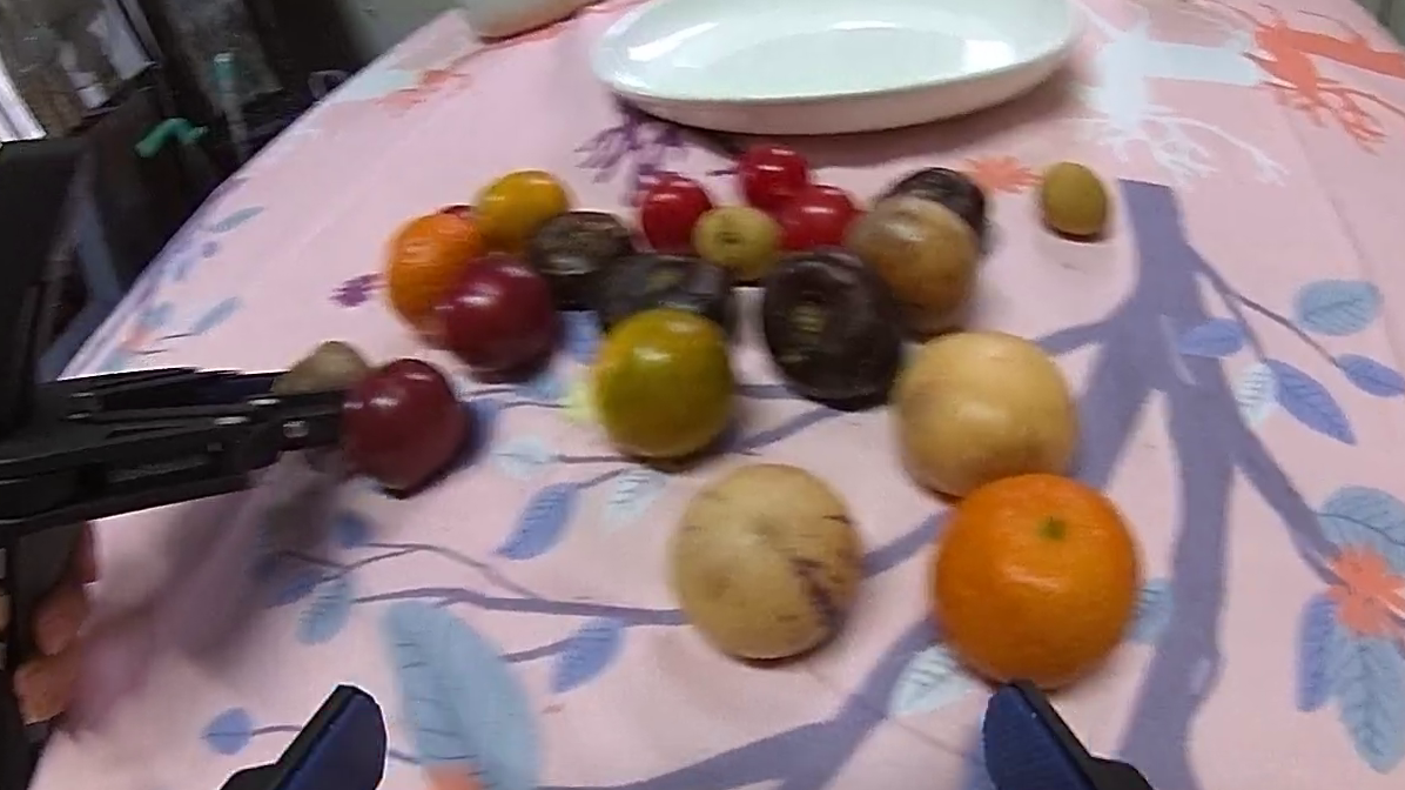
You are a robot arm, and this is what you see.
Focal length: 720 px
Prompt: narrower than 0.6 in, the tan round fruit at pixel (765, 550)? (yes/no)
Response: No.

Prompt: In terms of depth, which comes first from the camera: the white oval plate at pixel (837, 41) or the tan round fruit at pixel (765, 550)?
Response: The tan round fruit.

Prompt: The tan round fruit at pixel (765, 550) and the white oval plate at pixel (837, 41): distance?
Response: 33.0 cm.

